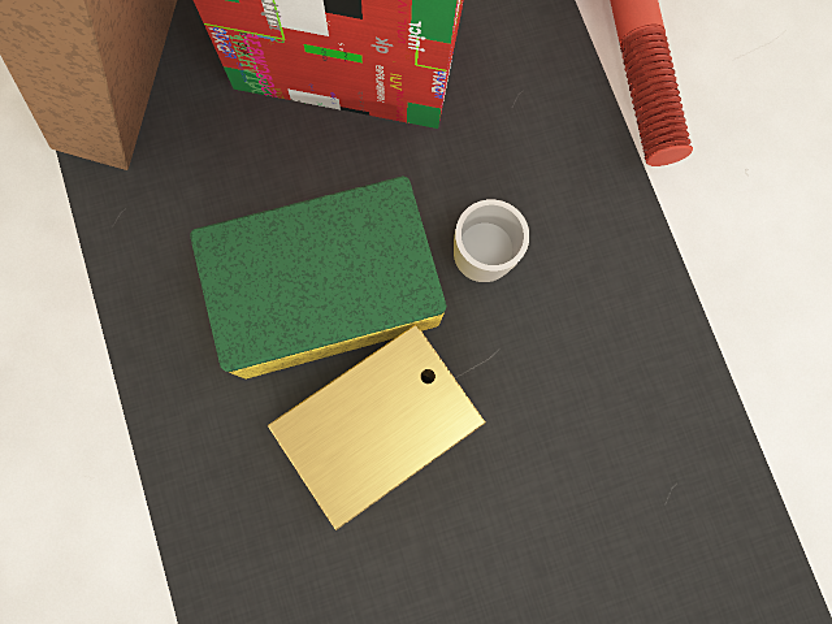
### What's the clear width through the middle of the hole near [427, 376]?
approx. 0.2in

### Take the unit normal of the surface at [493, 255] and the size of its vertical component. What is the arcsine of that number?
approx. 90 degrees

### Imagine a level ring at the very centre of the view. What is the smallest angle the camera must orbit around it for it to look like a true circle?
approx. 11 degrees

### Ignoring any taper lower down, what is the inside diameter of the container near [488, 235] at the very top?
approx. 1.0in

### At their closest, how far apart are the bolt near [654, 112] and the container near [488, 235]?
approx. 2.4in

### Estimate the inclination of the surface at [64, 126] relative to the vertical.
approx. 0 degrees

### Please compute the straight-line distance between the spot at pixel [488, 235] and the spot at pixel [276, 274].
approx. 3.7in

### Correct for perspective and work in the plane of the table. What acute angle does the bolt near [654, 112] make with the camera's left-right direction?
approx. 82 degrees

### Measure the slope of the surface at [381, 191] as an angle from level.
approx. 0 degrees

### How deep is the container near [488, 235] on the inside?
approx. 0.8in

